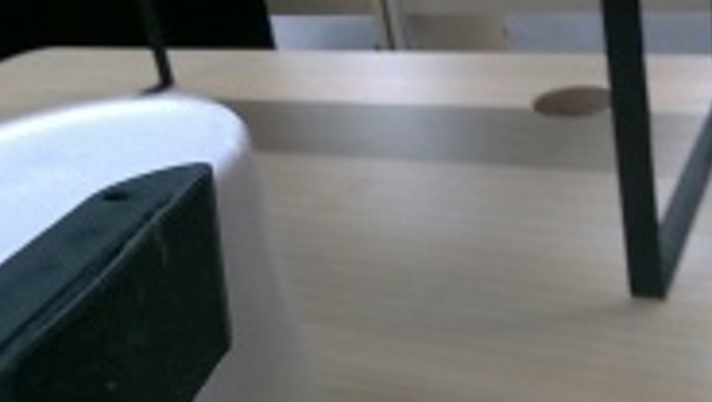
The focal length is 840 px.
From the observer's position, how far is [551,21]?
165.5 centimetres

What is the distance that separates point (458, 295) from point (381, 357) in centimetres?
3.9

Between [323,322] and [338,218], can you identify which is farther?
[338,218]

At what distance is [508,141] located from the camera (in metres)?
0.42

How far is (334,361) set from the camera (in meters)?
0.28

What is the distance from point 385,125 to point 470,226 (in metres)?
0.14

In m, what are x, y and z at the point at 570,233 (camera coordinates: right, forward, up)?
(0.084, 0.322, -0.013)

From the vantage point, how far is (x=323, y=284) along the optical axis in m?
0.33

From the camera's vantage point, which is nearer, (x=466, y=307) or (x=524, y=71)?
(x=466, y=307)

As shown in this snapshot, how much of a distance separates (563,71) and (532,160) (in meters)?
0.12

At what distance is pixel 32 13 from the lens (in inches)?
54.02

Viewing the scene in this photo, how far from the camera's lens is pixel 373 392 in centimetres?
26.5

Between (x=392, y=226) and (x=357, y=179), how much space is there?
0.177 ft

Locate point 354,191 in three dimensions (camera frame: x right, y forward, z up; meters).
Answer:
(0.000, 0.396, 0.005)

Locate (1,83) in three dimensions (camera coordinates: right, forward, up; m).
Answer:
(-0.267, 0.702, 0.093)

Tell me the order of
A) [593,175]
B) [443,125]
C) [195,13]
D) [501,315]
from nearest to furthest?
[501,315] < [593,175] < [443,125] < [195,13]

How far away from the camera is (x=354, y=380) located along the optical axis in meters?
0.27

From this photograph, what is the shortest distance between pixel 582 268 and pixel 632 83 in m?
0.10

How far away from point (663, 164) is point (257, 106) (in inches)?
10.42

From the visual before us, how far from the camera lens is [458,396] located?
0.25m

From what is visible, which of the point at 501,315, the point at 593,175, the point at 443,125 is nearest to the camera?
the point at 501,315

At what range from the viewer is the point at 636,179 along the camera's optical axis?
0.778ft
